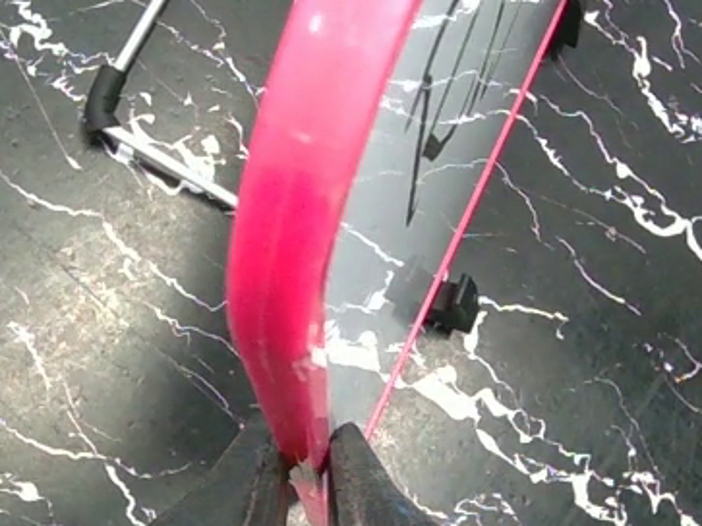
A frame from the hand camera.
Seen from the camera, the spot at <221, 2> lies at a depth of 348 millimeters.
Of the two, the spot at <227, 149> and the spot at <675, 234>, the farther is the spot at <675, 234>.
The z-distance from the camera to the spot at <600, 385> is 369 millimeters.
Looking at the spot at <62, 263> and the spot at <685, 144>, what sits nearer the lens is the spot at <62, 263>.
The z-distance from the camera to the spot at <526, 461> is 349 millimeters.
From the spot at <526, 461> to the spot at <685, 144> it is 178 millimeters.
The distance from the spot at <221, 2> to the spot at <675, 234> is 232 millimeters.
